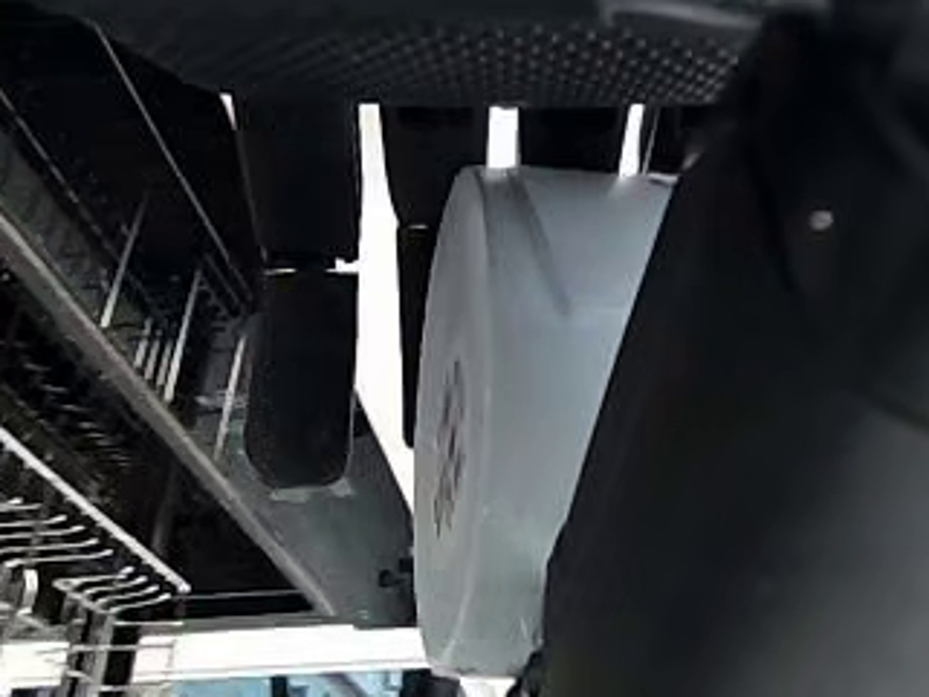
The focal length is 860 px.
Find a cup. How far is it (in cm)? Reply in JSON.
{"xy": [522, 432], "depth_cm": 9.1}
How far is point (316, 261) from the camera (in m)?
0.151
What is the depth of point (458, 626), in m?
0.099
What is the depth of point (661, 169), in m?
0.120
